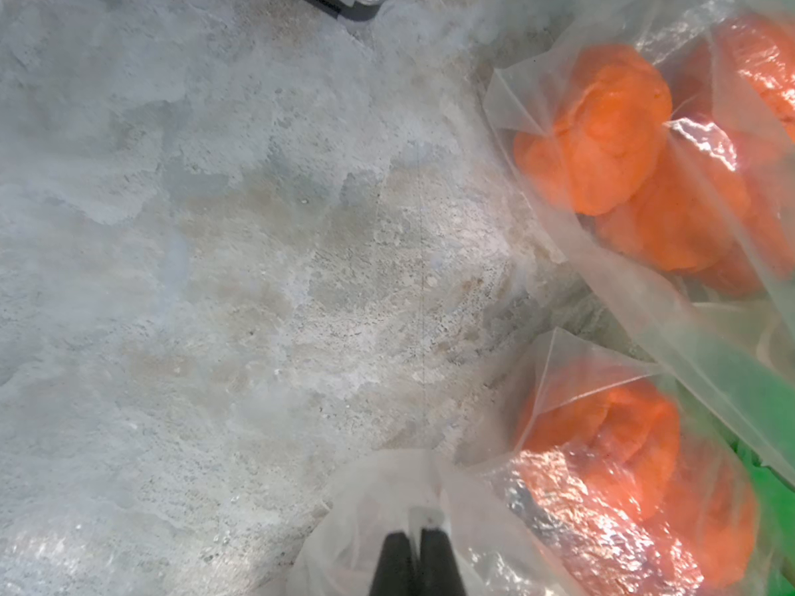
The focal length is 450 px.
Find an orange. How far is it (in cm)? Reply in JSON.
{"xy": [586, 167], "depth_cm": 18.4}
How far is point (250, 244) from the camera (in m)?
0.189
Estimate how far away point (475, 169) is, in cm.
22.4
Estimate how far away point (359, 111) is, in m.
0.202
